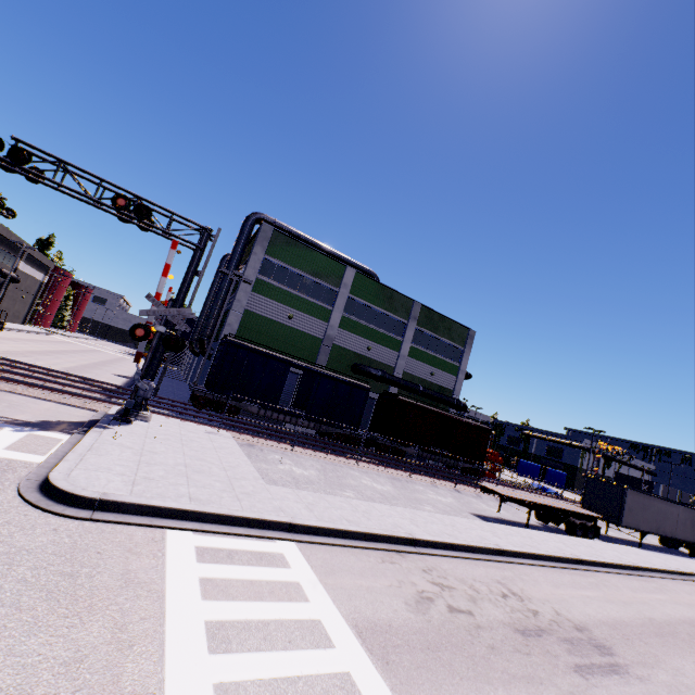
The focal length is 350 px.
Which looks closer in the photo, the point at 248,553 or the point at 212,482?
the point at 248,553

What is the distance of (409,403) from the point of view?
2816 centimetres

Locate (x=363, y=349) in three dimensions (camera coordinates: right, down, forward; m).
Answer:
(1.46, 0.15, 32.16)

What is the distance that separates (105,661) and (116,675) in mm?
238

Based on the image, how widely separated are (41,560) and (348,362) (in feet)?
87.9

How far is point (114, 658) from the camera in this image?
12.9 feet

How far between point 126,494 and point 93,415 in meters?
8.60

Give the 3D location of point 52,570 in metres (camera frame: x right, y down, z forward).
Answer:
(-4.22, 3.19, 4.97)

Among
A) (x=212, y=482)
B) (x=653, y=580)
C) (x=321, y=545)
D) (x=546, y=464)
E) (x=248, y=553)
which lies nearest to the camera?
(x=248, y=553)

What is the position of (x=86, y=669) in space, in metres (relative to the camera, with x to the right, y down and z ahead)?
(-2.78, 3.43, 3.70)

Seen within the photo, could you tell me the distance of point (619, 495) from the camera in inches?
957

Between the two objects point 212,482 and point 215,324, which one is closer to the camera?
point 212,482

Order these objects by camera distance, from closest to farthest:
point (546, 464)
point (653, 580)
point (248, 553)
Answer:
point (248, 553) → point (653, 580) → point (546, 464)

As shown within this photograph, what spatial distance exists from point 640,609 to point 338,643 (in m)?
11.8

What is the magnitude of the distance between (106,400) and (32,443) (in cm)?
711

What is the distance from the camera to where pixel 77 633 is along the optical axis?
4094 millimetres

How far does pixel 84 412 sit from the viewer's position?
14.3 meters

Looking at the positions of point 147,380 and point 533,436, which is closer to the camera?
point 147,380

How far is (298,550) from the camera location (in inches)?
313

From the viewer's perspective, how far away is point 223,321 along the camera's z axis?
1185 inches

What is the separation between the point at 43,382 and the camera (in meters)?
16.4

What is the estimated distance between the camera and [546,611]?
8.77 meters

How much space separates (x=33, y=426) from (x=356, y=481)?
13151mm
